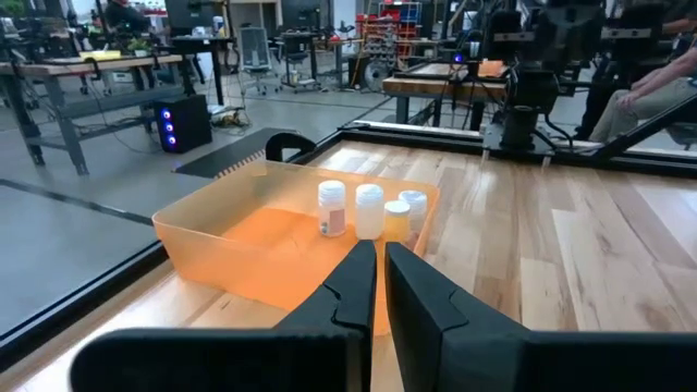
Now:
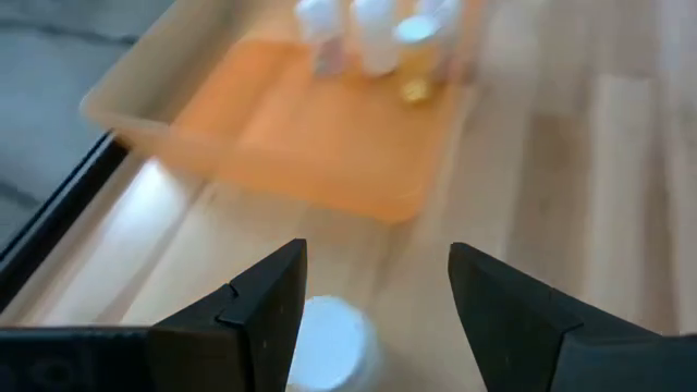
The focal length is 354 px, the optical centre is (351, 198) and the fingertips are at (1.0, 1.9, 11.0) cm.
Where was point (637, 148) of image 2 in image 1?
[551, 303]
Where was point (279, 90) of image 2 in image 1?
[293, 238]
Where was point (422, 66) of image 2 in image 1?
[400, 234]
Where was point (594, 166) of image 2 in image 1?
[523, 311]
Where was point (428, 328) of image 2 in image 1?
out of view
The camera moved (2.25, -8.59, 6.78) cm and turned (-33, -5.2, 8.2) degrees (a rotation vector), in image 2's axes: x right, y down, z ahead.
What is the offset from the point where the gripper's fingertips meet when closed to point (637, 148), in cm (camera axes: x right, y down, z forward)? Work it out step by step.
Match in image 1: (551, 303)
Lens distortion: small
With the camera's turn undone = (551, 303) rotated by (33, 5.2, -8.2) degrees = (600, 58)
Disparity in y = 58 - 148 = -90 px
Pixels from centre = 58 - 198 = -140 px
Depth = (focal length * move down - pixels from centre * move ahead) / disparity = (354 * (-8.59) - (-140) * 6.78) / (-90) = (-3040.86 - (-949.2)) / (-90) = -2091.66 / (-90) = 23.2 cm
Right of the camera ~ 19.1 cm
Down from the camera ~ -3.3 cm
From the fingertips = (right, down, depth) - fingertips = (19.1, -3.3, 23.2) - (1.0, 1.9, 11.0) = (18.1, -5.2, 12.2) cm
Between the fingers? no
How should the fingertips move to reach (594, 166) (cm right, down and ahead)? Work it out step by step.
Match in image 1: (523, 311)
Lens distortion: small
With the camera's turn undone = (523, 311) rotated by (33, 5.2, -8.2) degrees = (567, 72)
Disparity in y = 72 - 166 = -94 px
Pixels from centre = 72 - 198 = -126 px
Depth = (focal length * move down - pixels from centre * move ahead) / disparity = (354 * (-8.59) - (-126) * 6.78) / (-94) = (-3040.86 - (-854.28)) / (-94) = -2186.58 / (-94) = 23.3 cm
Right of the camera ~ 16.2 cm
Down from the camera ~ -2.2 cm
From the fingertips = (right, down, depth) - fingertips = (16.2, -2.2, 23.3) - (1.0, 1.9, 11.0) = (15.2, -4.1, 12.3) cm
Between the fingers? no
